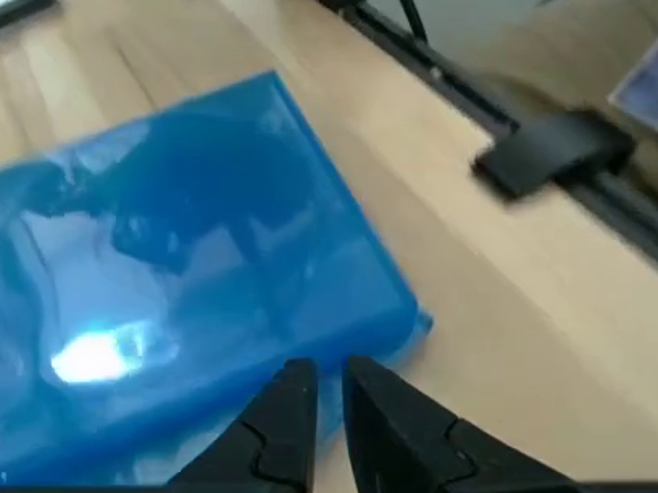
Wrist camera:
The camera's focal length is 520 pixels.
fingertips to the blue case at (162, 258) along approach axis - 79 millimeters
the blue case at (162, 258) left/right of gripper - left
